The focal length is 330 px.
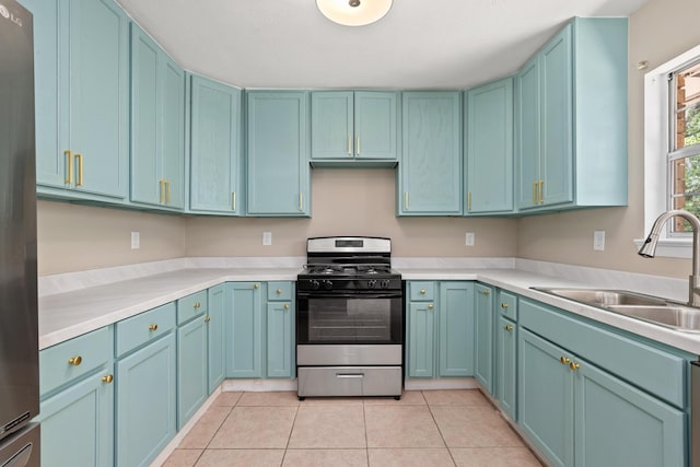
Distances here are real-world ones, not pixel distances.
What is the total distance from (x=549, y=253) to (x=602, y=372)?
1481 mm

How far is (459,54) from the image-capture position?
229 cm

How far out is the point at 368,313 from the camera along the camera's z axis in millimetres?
2531

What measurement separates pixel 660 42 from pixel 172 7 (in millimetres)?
2607

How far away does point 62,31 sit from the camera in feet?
4.57

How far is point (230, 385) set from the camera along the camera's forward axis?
8.70 ft

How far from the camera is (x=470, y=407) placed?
2.41 m

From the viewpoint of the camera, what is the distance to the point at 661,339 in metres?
1.05

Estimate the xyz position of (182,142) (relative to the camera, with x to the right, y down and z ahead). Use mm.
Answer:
(-1269, -686, 2502)

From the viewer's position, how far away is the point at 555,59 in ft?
6.73

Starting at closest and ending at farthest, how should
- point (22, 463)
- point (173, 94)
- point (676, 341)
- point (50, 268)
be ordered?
point (22, 463), point (676, 341), point (50, 268), point (173, 94)

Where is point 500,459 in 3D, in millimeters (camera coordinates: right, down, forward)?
(839, 1263, 1847)

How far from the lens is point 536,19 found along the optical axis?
6.34ft

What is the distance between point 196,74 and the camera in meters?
2.57

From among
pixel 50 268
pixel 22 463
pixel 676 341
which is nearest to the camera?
pixel 22 463

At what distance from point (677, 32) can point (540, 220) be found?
1.43m

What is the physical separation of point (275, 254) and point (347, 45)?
6.14 ft

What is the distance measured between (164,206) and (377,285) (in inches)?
63.2

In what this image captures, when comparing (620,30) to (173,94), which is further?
(173,94)

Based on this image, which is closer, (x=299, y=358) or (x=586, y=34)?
(x=586, y=34)

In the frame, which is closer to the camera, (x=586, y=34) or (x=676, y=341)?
(x=676, y=341)

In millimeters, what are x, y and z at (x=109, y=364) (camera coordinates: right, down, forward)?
(-979, 535, 1350)

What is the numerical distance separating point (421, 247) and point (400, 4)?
1994mm
